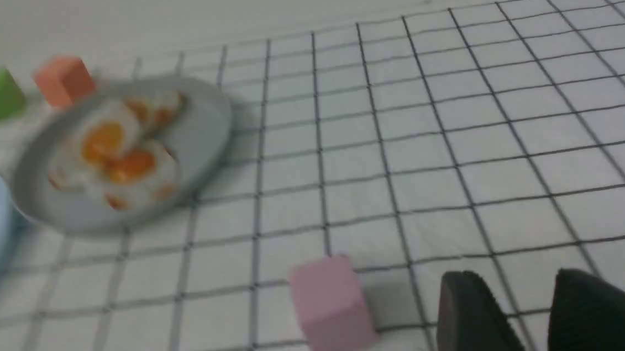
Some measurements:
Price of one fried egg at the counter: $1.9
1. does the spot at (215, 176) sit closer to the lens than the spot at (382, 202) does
No.
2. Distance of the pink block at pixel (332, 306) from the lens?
24.1 cm.
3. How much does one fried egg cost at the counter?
One fried egg costs $1.9.
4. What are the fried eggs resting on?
The fried eggs are on a grey plate.
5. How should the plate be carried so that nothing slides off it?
Keep it level
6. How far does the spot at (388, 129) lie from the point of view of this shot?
39.9 cm.
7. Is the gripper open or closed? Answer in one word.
Closed
